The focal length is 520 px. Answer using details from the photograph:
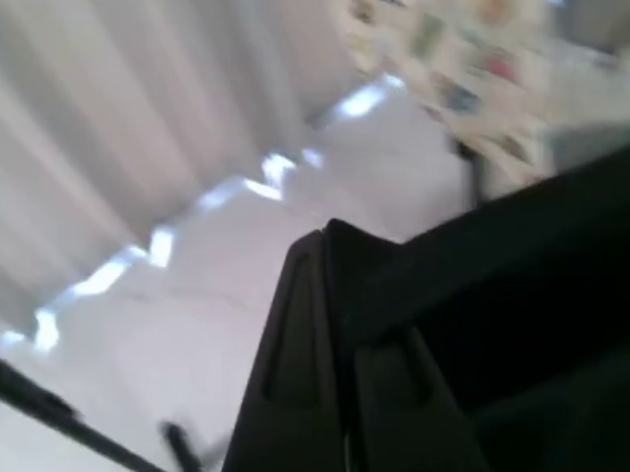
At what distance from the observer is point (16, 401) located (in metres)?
0.569

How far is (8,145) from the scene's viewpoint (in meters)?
1.178

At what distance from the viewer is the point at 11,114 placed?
1.144 m

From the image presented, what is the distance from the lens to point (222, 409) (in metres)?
1.110

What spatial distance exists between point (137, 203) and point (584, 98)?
1.118 m

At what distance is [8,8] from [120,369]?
0.843 m

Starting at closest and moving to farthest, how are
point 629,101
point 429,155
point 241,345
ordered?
point 629,101
point 241,345
point 429,155

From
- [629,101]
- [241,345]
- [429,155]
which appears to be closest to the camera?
[629,101]

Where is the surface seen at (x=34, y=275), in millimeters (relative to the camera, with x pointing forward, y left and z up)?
(1383, 780, -109)

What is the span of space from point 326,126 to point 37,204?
2.842 ft

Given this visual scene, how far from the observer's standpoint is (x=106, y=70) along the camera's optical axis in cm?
123.8

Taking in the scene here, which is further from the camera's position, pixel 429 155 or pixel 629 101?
pixel 429 155

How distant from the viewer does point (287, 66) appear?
1500mm

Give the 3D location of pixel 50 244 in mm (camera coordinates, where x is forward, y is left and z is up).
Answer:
(1370, 725, -24)

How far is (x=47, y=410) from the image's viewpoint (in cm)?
60.6

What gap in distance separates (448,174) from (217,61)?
2.197 feet

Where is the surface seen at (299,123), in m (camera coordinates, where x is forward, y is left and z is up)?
(1.538, 0.049, 0.329)

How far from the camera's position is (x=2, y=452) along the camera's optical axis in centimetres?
117.4

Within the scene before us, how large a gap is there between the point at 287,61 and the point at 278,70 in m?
0.109

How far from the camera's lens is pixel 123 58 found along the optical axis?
1.247 metres

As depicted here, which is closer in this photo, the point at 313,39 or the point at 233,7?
the point at 233,7

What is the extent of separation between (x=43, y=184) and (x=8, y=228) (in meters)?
0.150

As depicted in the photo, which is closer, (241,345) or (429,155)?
(241,345)
